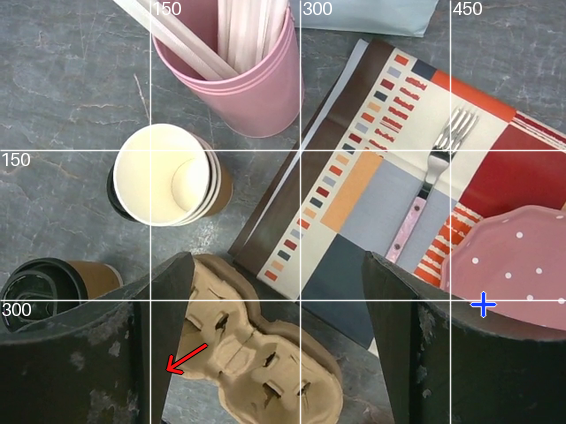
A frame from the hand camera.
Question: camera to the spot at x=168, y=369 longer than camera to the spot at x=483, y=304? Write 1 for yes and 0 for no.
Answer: 0

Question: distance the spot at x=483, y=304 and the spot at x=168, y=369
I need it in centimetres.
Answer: 34.7

